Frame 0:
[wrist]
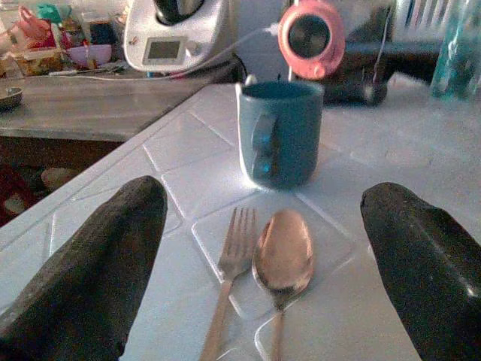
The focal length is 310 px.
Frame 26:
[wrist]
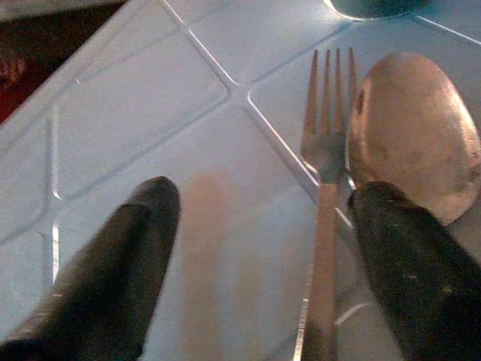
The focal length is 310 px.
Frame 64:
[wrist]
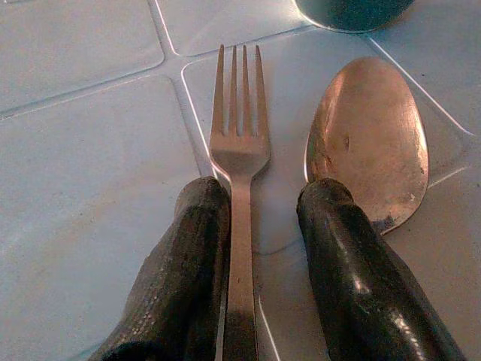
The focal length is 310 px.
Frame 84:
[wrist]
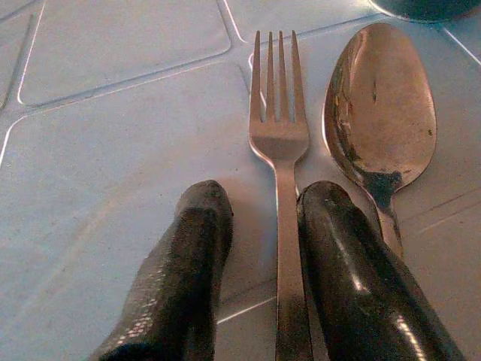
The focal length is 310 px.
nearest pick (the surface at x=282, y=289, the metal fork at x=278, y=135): the surface at x=282, y=289
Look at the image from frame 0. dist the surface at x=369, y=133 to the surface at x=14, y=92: 71.7 centimetres
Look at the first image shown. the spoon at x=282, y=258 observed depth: 19.6 centimetres
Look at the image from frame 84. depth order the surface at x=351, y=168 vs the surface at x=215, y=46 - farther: the surface at x=215, y=46
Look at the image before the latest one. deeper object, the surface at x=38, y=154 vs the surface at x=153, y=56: the surface at x=153, y=56
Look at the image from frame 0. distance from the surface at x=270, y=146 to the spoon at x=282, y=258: 8.6 centimetres
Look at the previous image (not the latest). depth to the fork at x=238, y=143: 11.3 centimetres
